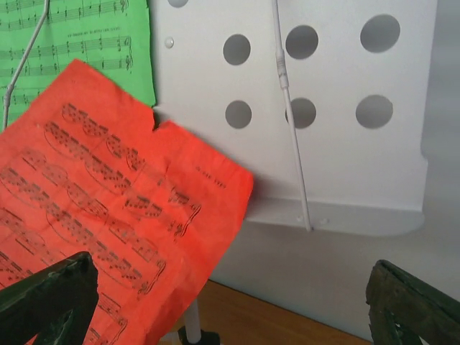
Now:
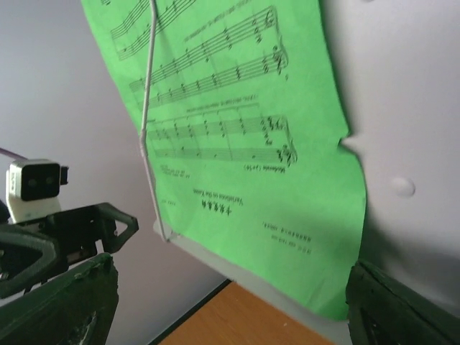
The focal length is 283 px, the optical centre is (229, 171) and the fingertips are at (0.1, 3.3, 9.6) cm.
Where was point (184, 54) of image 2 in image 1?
[64, 44]
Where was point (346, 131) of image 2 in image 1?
[154, 102]
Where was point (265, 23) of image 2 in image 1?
[124, 43]
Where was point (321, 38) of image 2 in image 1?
[149, 57]
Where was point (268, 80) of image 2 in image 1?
[120, 72]
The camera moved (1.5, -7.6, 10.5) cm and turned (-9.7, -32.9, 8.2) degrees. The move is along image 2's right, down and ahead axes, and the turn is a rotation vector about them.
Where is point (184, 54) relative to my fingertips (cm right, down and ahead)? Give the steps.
Same point in image 1: (64, 44)
Lens distortion: small, but the parallax is too slight for a reliable depth
Depth by eye ≈ 16.5 cm
Right of the camera = (x - centre x) · depth / focal length = (184 - 229) · 16.5 / 283 = -2.6 cm
Down from the camera = (y - centre y) · depth / focal length = (54 - 171) · 16.5 / 283 = -6.8 cm
From the fingertips = (right, down, depth) - fingertips = (-2.6, -6.8, 16.5) - (0.1, 3.3, 9.6) = (-2.7, -10.1, 6.9) cm
Would the fingertips close on that exact spot? no
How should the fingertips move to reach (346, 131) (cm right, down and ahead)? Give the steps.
Same point in image 1: (154, 102)
Lens distortion: small
Without the rotation = (154, 102) rotated by (9.7, 32.9, -8.2) degrees = (308, 47)
Parallax in y = 47 - 131 = -84 px
Pixels from centre = 47 - 171 = -124 px
Depth = (focal length · move down - pixels from centre · move ahead) / parallax = (283 · (-7.6) - (-124) · 10.5) / (-84) = (-2150.8 - (-1302)) / (-84) = -848.8 / (-84) = 10.1 cm
Right of the camera = (x - centre x) · depth / focal length = (346 - 229) · 10.1 / 283 = 4.2 cm
Down from the camera = (y - centre y) · depth / focal length = (131 - 171) · 10.1 / 283 = -1.4 cm
From the fingertips = (right, down, depth) - fingertips = (4.2, -1.4, 10.1) - (0.1, 3.3, 9.6) = (4.1, -4.7, 0.5) cm
Would the fingertips close on that exact spot? no
